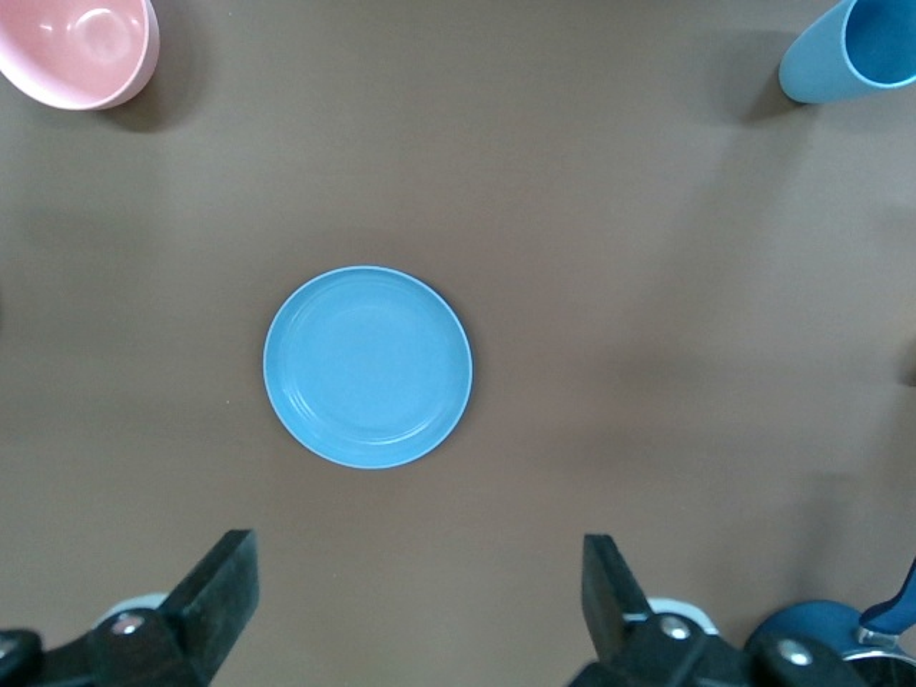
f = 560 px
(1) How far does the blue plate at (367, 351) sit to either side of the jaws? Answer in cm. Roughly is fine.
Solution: Probably 8 centimeters to the left.
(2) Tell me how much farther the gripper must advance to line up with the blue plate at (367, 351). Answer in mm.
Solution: Estimated 383 millimeters.
